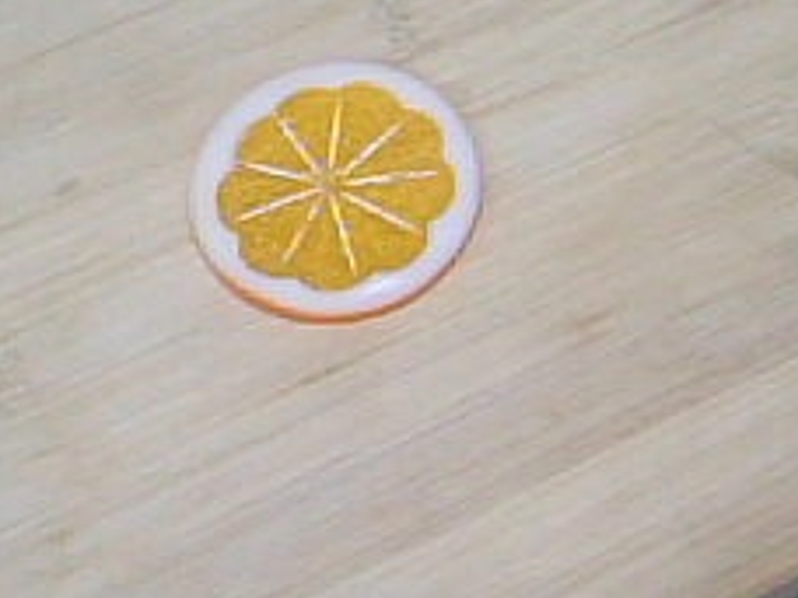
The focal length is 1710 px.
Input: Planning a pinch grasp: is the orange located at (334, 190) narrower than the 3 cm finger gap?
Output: No
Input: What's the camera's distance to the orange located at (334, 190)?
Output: Approx. 335 mm
